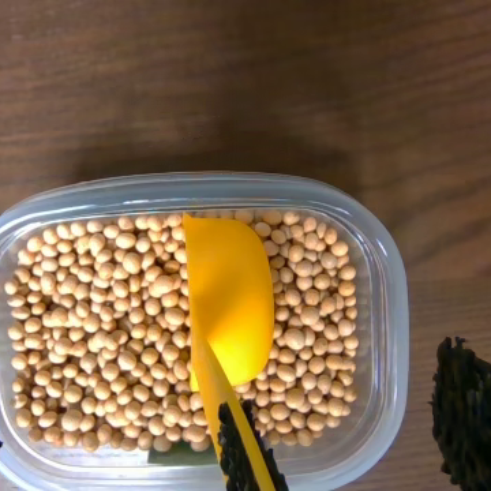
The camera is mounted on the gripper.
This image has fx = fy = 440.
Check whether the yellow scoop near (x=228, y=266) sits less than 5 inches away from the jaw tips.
Yes

